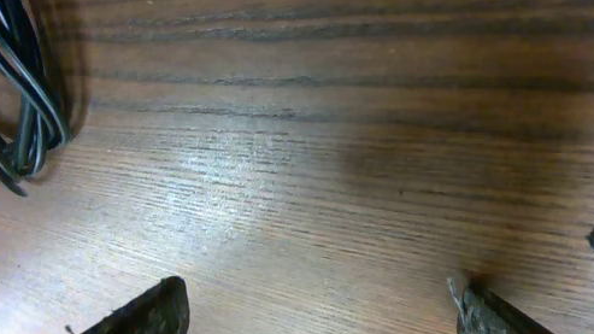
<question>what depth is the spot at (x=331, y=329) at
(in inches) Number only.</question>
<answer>5.2</answer>
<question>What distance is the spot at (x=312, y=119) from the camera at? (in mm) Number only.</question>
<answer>96</answer>
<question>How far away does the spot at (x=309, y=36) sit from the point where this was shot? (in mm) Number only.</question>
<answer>86</answer>
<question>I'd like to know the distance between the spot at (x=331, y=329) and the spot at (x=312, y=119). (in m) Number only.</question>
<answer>0.075</answer>
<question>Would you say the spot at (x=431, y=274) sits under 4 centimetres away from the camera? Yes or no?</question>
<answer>no</answer>
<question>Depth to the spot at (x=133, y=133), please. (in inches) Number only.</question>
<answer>5.4</answer>
